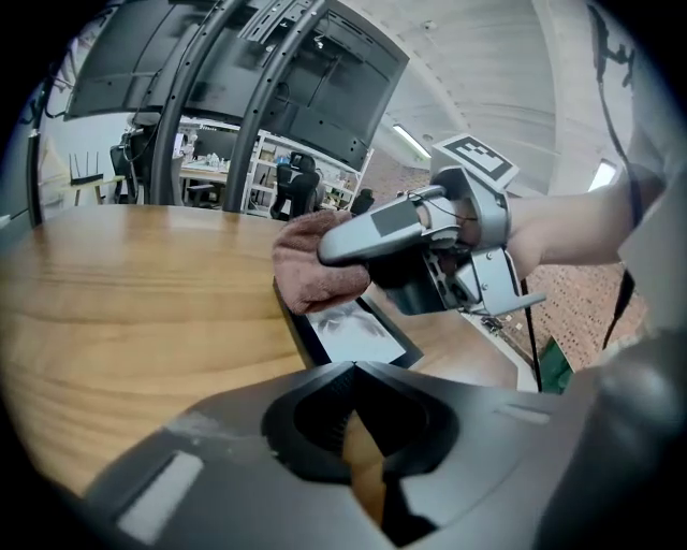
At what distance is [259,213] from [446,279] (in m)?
3.303

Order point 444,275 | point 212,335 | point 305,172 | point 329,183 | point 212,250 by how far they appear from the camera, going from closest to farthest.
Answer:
point 212,335
point 444,275
point 212,250
point 305,172
point 329,183

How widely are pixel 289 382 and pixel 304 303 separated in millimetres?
58

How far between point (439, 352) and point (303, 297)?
0.190 meters

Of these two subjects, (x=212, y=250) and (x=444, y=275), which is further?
(x=212, y=250)

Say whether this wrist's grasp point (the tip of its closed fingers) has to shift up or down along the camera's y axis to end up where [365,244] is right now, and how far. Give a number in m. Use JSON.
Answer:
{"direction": "up", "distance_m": 0.078}

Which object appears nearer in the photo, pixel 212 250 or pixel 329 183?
pixel 212 250

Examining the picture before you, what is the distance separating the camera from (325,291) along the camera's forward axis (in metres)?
0.120

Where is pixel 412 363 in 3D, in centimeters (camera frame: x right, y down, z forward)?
(6.6, 8.6, 14.9)

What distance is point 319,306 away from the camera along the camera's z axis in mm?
128

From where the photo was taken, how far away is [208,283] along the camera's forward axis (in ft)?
0.471

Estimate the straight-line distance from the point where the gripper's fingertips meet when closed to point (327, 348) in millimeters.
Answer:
33

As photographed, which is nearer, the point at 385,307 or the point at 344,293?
the point at 344,293

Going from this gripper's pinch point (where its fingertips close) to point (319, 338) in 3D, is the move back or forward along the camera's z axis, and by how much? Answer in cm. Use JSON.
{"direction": "forward", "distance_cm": 2.3}

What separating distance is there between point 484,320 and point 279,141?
15.861ft

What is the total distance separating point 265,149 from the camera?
2.415m

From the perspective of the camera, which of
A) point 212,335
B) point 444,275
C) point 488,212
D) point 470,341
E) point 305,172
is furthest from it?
point 305,172

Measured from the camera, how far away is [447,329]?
251 mm

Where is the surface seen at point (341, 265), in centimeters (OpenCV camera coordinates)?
(-0.5, -1.1, 12.6)

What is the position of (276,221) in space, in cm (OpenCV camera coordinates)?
(-19.6, -15.8, 40.8)

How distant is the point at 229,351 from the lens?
100 millimetres

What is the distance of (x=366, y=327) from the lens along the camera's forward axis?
0.556 feet

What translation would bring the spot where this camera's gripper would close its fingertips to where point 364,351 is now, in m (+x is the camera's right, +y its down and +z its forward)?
(0.007, 0.012, 0.030)

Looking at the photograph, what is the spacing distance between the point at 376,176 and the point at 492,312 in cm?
488.1

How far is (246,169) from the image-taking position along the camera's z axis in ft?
1.098

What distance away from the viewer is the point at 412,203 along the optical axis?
0.107 m

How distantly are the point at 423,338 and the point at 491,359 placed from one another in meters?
0.166
